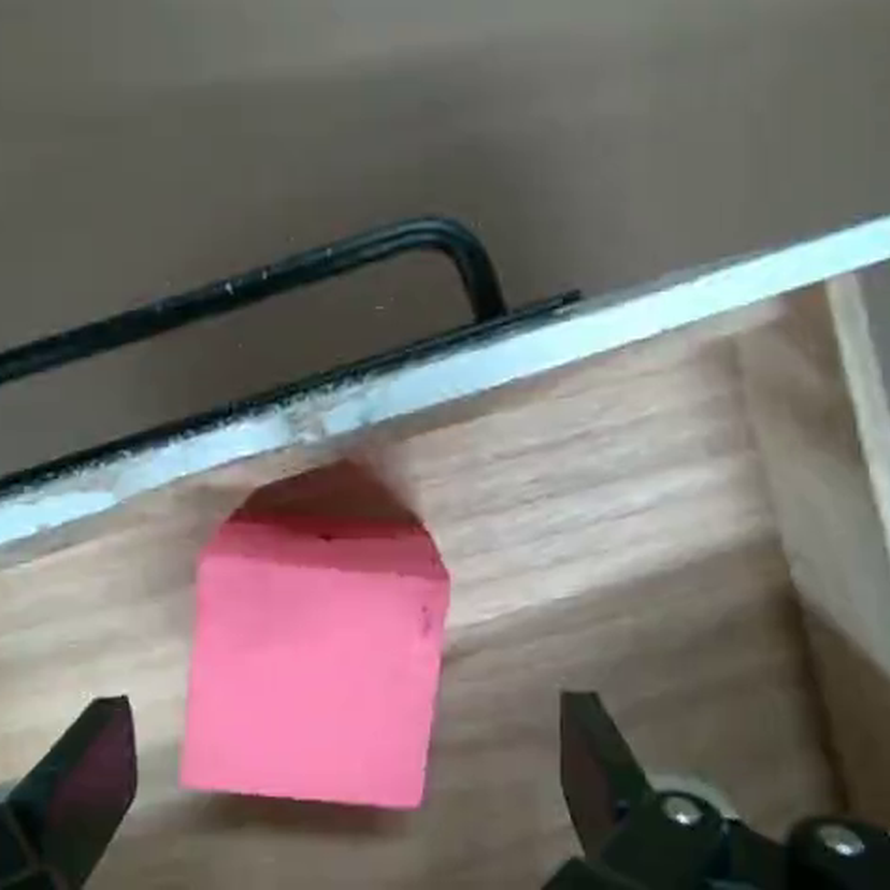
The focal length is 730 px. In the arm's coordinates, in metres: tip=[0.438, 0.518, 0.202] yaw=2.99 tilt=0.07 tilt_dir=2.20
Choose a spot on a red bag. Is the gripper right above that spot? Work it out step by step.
Red bag: at (316, 629)
Spot straight below the gripper: (353, 662)
Gap right in the picture ≈ -0.008 m
Gap up in the picture ≈ 0.009 m
Picture right, in the arm's axes = (cos(yaw), sin(yaw)) = (cos(2.99), sin(2.99)) = (-0.989, 0.151)
Picture up, in the arm's axes = (-sin(yaw), cos(yaw)) = (-0.151, -0.989)
Move = gap right × picture right + gap up × picture up = -0.008 × (-0.989, 0.151) + 0.009 × (-0.151, -0.989) = (0.007, -0.010) m
Goal = tip + move = (0.438, 0.518) + (0.007, -0.010) = (0.445, 0.508) m
Distance to move = √(0.007² + (-0.010)²) = 0.012 m
Lined up (within 0.02 m)? 0.012 < 0.02, so yes
